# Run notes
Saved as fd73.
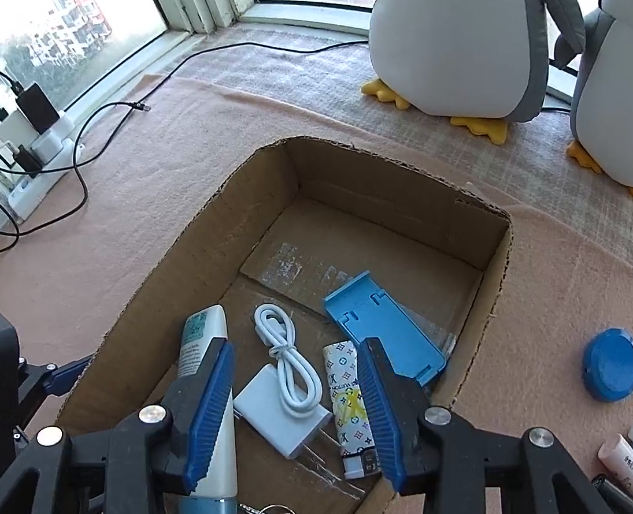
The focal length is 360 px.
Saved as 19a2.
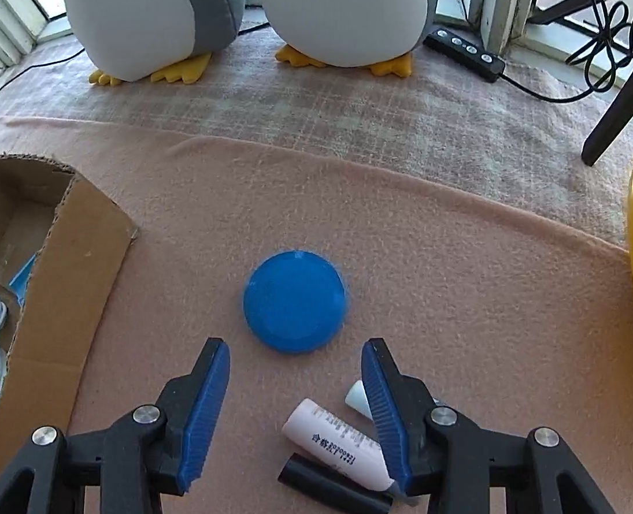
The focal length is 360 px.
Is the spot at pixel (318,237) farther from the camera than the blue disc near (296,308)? yes
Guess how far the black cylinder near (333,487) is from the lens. approx. 5.2 inches
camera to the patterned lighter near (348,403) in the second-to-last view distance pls approx. 7.4 inches
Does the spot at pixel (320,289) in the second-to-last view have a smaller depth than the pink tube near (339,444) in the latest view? no
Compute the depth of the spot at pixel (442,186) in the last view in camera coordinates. approx. 7.5 inches
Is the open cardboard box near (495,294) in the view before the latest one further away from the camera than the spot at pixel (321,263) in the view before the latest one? no
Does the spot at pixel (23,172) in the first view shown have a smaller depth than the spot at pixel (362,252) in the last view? no
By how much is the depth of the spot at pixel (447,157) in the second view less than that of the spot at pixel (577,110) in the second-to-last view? 1.3 inches
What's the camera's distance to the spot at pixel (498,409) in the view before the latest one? approx. 7.2 inches
